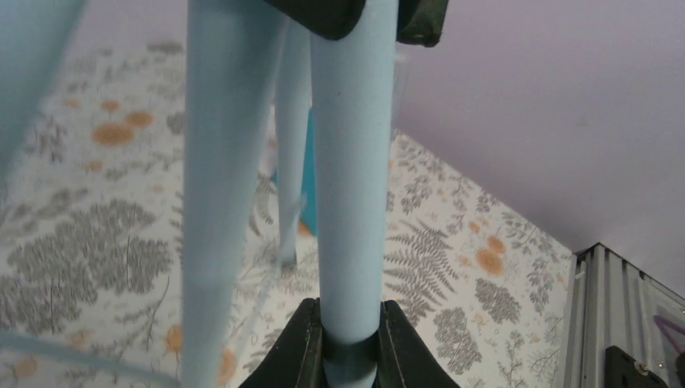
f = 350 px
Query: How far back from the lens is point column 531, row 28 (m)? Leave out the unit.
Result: 0.498
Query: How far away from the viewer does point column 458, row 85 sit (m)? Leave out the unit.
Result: 0.587
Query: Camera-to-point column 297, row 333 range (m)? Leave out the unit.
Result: 0.072
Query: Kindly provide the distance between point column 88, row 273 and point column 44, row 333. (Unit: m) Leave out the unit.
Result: 0.051
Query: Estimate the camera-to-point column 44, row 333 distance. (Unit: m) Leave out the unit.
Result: 0.248
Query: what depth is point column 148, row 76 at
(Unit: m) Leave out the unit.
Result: 0.484
